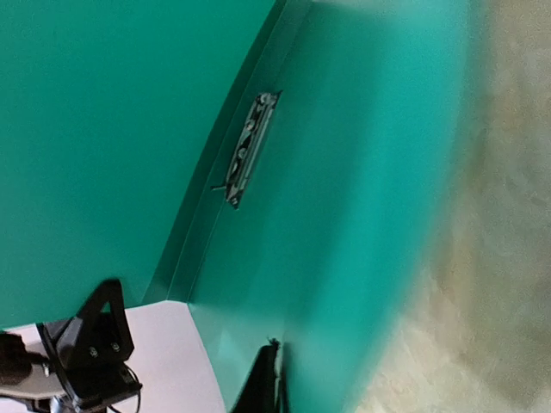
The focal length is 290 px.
Camera-to-spot at pixel x=64, y=369 range?
14.8 cm
Compute the depth of the spot at pixel x=173, y=354 in camera coordinates.
55.2 cm
For this photo, is the spot at pixel x=125, y=376 or the spot at pixel x=147, y=366 closer to the camera?
The spot at pixel x=125, y=376
What's the distance from my viewpoint to the spot at pixel x=167, y=384?
54.7 cm
distance from camera to the spot at pixel x=494, y=64?
8.2 cm
Along the viewing direction, how far away is the spot at pixel x=53, y=370?
15.4 cm
Give me the direct distance from the spot at pixel x=53, y=370 to the spot at pixel x=494, y=64.
31.9 cm
